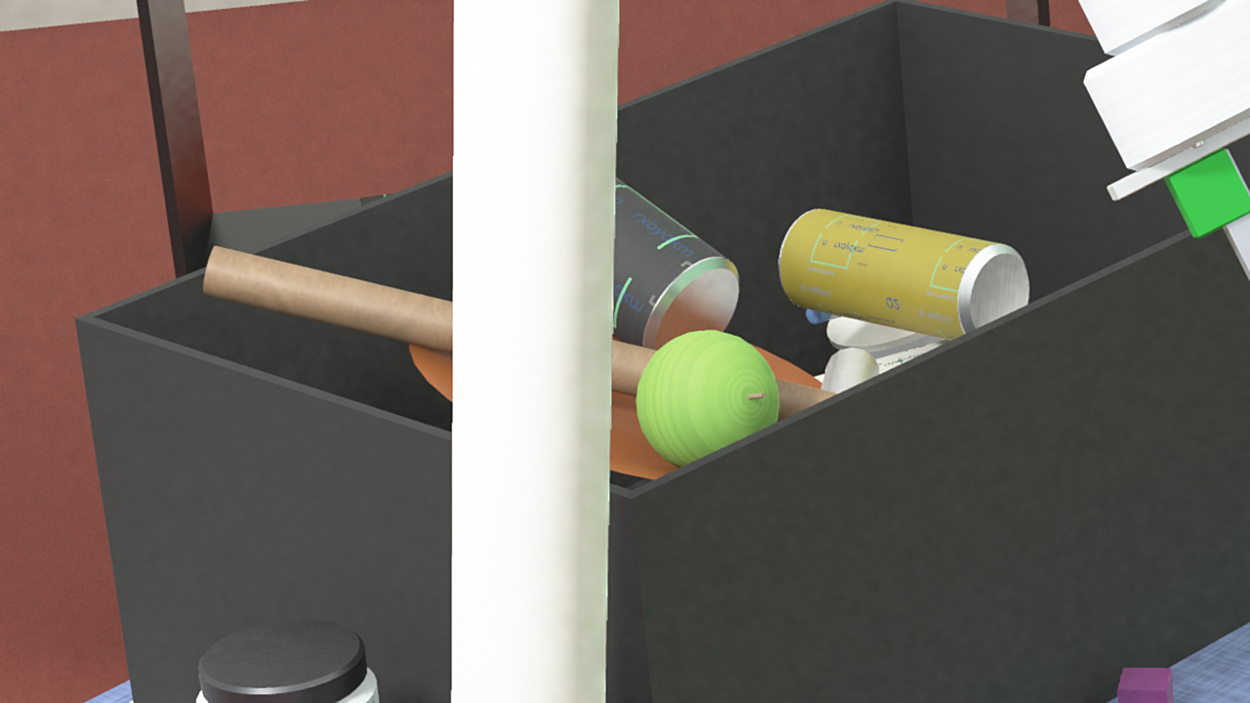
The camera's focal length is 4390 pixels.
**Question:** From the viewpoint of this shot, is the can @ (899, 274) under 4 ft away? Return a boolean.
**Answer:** False

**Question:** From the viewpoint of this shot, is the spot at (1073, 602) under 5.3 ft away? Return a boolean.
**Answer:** False

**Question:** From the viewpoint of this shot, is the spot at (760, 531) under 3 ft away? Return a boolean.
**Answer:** False

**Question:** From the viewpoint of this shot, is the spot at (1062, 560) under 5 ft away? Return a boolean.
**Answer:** False

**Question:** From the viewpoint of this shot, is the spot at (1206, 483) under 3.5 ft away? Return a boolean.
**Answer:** False

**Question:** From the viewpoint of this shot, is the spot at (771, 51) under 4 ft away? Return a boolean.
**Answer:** False

